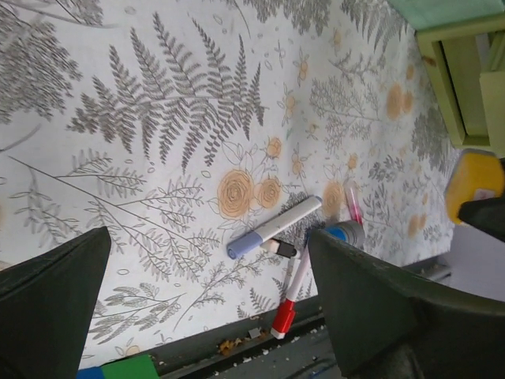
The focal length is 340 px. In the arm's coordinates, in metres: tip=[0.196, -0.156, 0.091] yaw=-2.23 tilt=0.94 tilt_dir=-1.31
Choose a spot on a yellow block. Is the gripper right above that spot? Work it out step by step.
Yellow block: at (476, 183)
Where the gripper would land: (122, 204)
Gap right in the picture ≈ 0.181 m
Gap up in the picture ≈ 0.014 m
Picture right, in the arm's axes = (cos(yaw), sin(yaw)) = (cos(-2.23), sin(-2.23)) = (-0.612, -0.790)
Picture up, in the arm's axes = (-sin(yaw), cos(yaw)) = (0.790, -0.612)
Move = gap right * picture right + gap up * picture up = 0.181 * (-0.612, -0.790) + 0.014 * (0.790, -0.612) = (-0.100, -0.152) m
Goal = tip + move = (0.196, -0.156) + (-0.100, -0.152) = (0.096, -0.308) m
Length of the move = sqrt((-0.100)^2 + (-0.152)^2) = 0.182 m
Lined up (within 0.02 m)? 0.182 >= 0.02, so no
